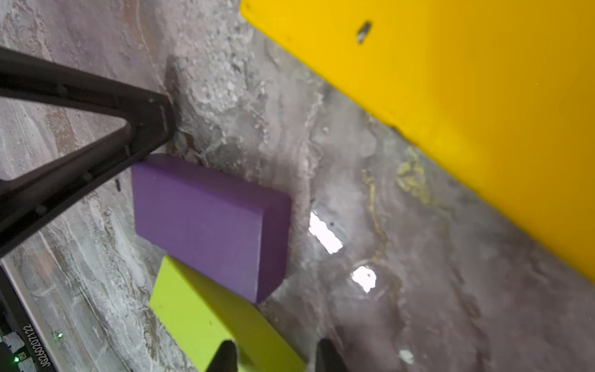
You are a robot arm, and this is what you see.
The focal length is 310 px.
Tell me how far into the scene the surface at 400,175 sits, measured from the camera. Answer in meters.
=> 0.076
Tell me how far into the scene the surface at 468,230 sits, measured from the camera. Answer in meters.
=> 0.071
Tell me how far into the scene the surface at 146,80 sits, measured from the camera. Answer in meters.
=> 0.115
